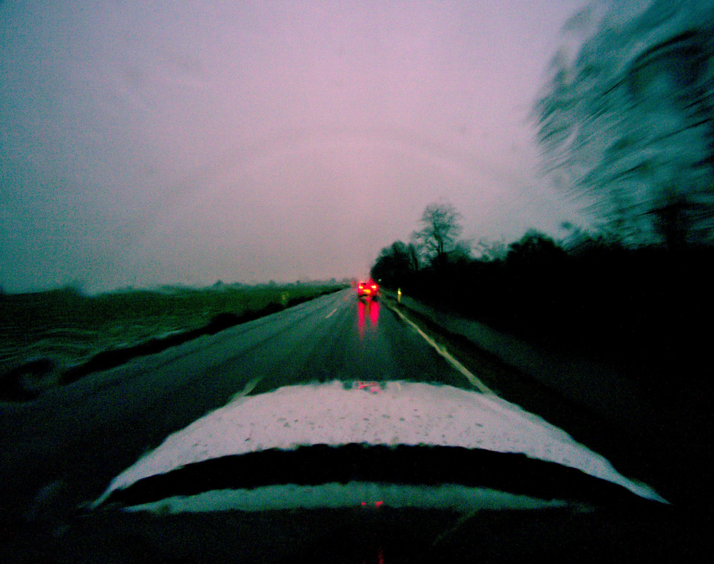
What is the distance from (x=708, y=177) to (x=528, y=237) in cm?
4912

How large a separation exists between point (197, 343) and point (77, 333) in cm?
1507

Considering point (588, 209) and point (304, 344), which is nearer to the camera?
point (304, 344)

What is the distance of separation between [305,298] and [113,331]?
15756 mm

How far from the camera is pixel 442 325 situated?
10.2 meters

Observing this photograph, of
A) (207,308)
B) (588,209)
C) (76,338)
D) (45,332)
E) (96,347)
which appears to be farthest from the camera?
(207,308)

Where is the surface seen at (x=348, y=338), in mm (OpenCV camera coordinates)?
(-379, 1581, 7443)

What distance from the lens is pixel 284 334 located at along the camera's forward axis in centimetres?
821

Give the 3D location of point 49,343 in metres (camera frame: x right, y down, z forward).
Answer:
(-15.25, 3.05, 13.04)

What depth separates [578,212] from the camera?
8667 mm

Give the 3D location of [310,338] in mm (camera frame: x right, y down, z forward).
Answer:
(-1393, 1551, 7285)

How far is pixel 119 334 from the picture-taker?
1512cm

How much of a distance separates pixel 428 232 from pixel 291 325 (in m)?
30.4

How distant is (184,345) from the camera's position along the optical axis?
7.57 meters

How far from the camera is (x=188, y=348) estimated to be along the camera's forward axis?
734cm

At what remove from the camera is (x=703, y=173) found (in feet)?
16.9

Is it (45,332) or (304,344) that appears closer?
(304,344)

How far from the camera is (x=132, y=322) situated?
20.8m

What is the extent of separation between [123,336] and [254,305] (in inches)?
778

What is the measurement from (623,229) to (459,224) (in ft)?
108

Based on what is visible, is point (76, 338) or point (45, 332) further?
point (45, 332)

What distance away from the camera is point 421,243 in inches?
1575

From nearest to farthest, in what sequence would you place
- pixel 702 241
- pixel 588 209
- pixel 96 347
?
1. pixel 702 241
2. pixel 588 209
3. pixel 96 347
